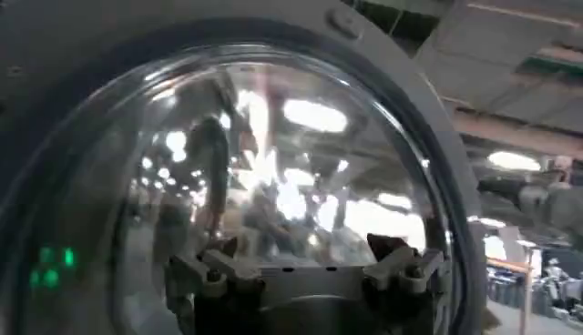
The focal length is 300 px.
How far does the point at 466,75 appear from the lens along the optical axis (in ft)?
14.233

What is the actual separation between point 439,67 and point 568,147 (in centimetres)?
431.8

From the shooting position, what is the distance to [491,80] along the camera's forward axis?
428.2 cm

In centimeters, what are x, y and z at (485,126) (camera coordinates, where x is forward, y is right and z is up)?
(650.1, 419.9, 96.6)

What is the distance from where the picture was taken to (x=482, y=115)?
6563mm

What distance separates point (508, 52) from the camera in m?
3.670

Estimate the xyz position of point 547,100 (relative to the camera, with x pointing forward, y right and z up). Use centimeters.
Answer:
(544.5, 466.7, 129.2)

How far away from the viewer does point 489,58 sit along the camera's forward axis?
3.870 metres

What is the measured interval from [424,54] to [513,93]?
2.575 metres

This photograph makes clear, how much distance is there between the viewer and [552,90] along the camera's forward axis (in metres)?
5.168

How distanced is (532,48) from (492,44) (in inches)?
16.68

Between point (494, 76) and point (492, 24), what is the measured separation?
109.2 cm

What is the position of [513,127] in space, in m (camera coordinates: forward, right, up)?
(6.476, 4.802, 0.944)

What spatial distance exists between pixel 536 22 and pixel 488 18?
45.3 centimetres

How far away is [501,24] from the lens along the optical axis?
3.306 meters

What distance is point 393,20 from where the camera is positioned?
4863 mm

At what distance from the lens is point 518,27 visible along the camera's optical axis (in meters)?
3.281
